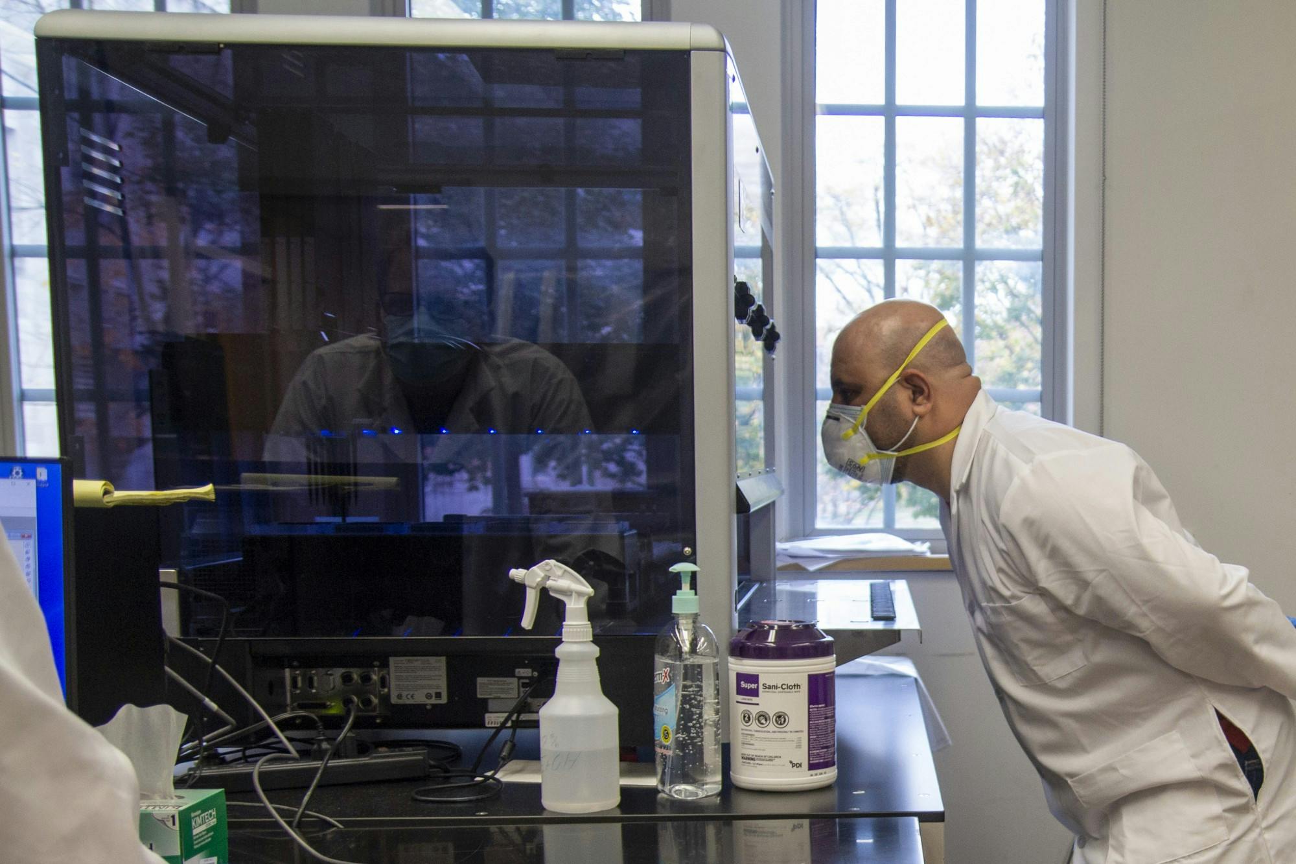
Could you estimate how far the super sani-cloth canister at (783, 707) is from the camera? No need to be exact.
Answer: Looks like 163 cm.
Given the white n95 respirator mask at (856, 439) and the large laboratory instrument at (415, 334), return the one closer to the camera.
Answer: That would be the large laboratory instrument.
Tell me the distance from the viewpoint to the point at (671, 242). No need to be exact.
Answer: Around 182 cm.
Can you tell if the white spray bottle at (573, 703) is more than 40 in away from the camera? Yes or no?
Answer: yes
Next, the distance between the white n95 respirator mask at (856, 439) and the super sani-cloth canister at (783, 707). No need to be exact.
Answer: Just about 71 cm.
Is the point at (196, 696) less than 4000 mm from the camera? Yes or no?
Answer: yes
